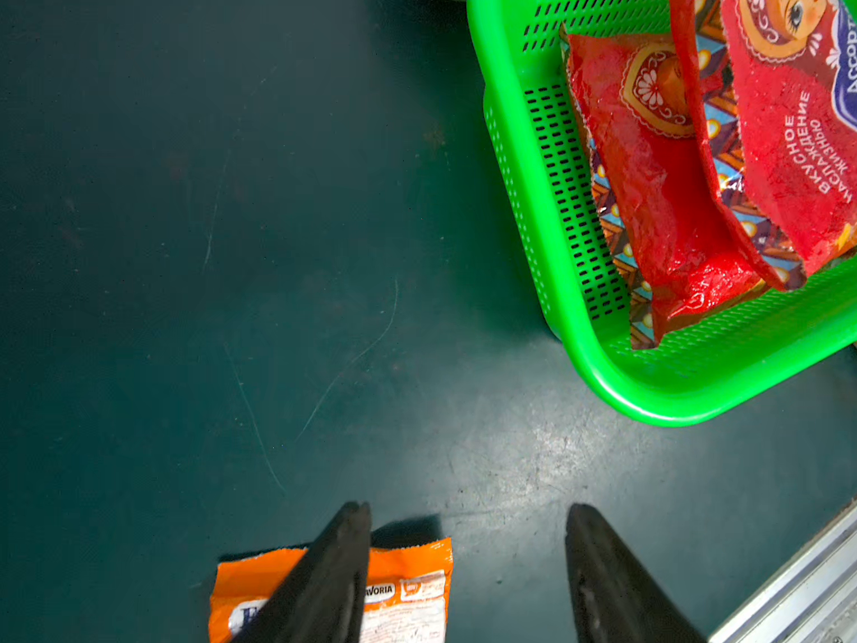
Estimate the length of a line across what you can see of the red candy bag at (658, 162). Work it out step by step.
True size ≈ 18.6 cm
Edge pixels: (625, 35), (699, 319)
Size in pixels = √((699 − 625)² + (319 − 35)²) = 293 px
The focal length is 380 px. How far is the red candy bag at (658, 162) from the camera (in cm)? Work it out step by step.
Depth = focal length × true size ÷ size in pixels = 380 × 18.6 ÷ 293 = 24.1 cm
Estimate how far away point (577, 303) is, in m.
0.17
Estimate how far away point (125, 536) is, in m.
0.20
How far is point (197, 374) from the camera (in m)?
0.22
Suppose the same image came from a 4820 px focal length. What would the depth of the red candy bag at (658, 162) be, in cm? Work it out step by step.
Depth = focal length × true size ÷ size in pixels = 4820 × 18.6 ÷ 293 = 306.0 cm
